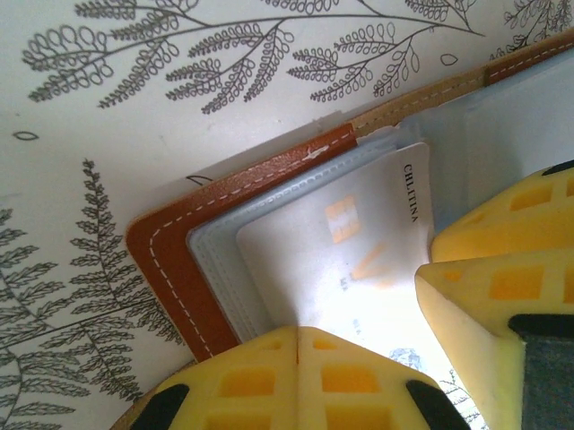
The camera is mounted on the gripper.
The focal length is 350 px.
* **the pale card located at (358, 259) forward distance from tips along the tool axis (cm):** 1.1
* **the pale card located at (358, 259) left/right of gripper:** right
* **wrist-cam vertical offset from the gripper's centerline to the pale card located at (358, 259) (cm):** up: 2.0
